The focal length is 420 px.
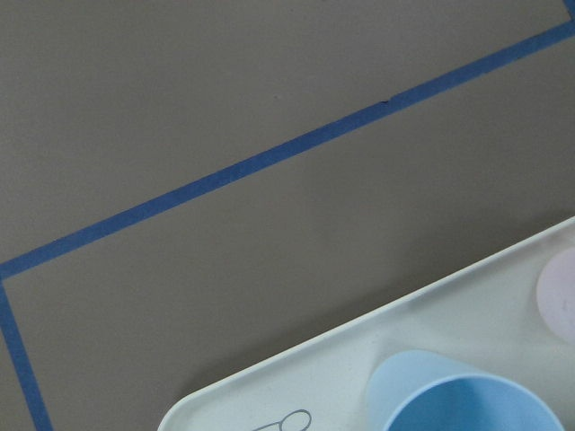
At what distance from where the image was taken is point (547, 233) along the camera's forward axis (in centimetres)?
23.8

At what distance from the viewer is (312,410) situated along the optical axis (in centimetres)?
24.0

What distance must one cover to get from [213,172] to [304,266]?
8.0 cm

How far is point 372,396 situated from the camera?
0.751ft

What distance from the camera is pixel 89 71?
0.265 metres

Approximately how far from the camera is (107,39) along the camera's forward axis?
0.267 meters

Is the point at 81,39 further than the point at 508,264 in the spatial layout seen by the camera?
Yes

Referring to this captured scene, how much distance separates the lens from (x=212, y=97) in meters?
0.261

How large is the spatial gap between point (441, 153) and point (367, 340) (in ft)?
0.398

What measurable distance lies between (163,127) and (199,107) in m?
0.026

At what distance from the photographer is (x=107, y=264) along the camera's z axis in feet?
0.832

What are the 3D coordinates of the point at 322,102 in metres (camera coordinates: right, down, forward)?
(0.021, -0.071, 0.259)

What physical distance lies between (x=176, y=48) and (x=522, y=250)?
24.5cm

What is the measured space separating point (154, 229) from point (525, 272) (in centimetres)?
22.2

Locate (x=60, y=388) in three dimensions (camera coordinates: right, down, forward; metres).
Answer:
(-0.135, 0.102, 0.248)

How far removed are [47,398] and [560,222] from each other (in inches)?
12.70

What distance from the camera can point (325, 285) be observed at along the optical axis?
0.816 ft

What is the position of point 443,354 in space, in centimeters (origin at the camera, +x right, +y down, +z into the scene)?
(9.0, 7.9, 24.1)

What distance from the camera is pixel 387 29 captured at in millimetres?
262
